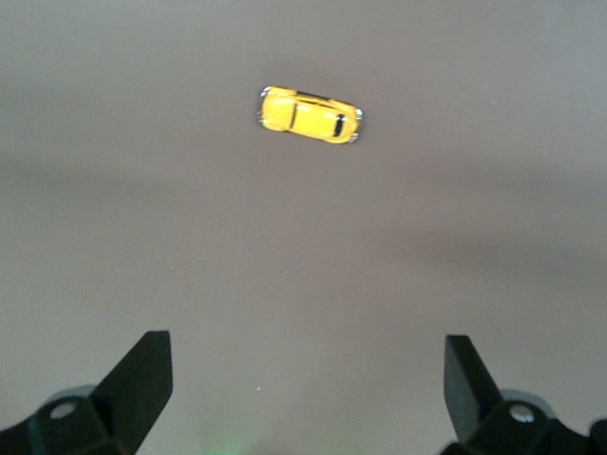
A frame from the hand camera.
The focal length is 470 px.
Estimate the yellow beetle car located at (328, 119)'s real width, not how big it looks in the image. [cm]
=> 4.4 centimeters
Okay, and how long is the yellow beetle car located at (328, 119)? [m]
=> 0.111 meters
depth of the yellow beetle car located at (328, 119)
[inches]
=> 19.4 inches
